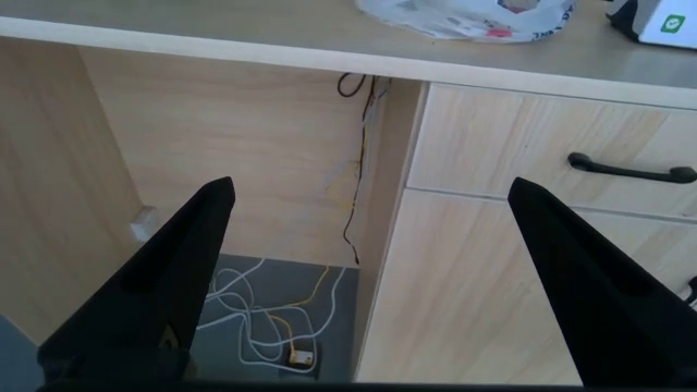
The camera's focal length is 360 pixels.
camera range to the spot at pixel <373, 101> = 85 centimetres
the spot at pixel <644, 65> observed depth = 35 centimetres
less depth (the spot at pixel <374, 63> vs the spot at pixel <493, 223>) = the spot at pixel <374, 63>
